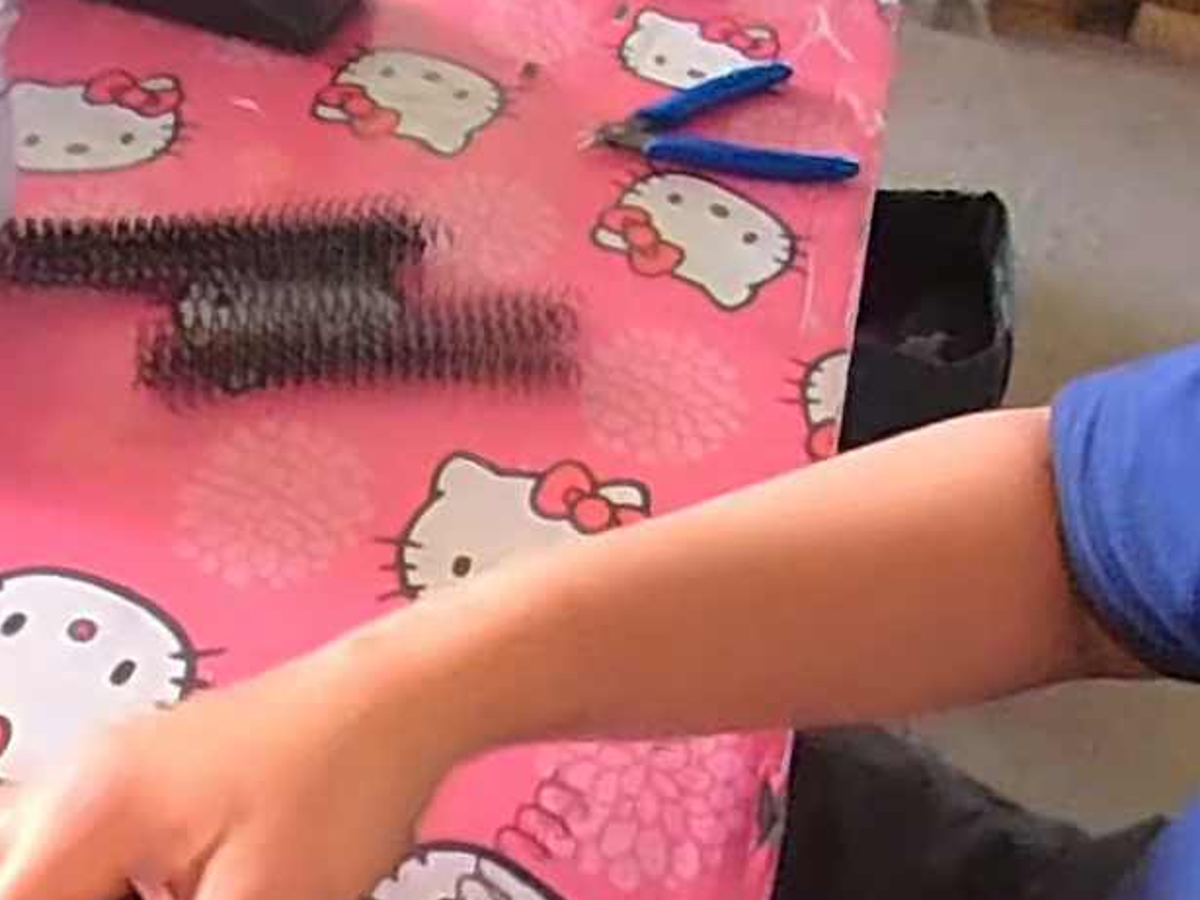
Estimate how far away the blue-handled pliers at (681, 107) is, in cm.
64.2
